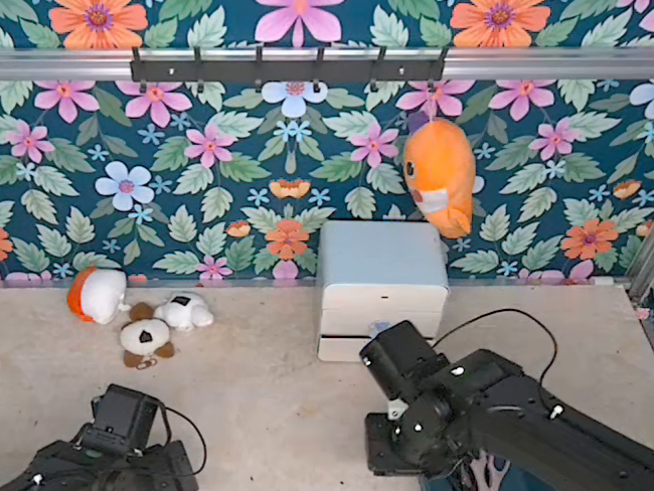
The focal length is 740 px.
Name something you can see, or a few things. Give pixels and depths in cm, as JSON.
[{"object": "white brown plush dog", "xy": [145, 337], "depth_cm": 111.3}]
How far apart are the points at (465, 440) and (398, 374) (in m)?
0.108
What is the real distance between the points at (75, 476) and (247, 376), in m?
0.503
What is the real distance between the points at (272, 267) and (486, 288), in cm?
36.3
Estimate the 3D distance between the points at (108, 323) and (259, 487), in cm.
36.8
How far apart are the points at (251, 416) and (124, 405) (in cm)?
34.5
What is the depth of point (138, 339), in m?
1.114
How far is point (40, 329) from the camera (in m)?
1.183
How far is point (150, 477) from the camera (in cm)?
83.9
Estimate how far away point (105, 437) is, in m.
0.744
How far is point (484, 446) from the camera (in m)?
0.633
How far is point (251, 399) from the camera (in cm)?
109.3
